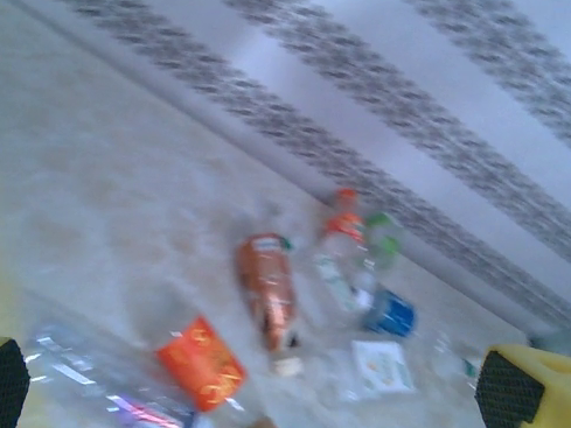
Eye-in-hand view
the point at <285, 81> depth (m)	0.613
camera-to-point at <54, 331> distance (m)	0.409
the point at <179, 151> vs the point at <108, 161> nearer	point at <108, 161>
camera-to-point at <383, 144> distance (m)	0.677
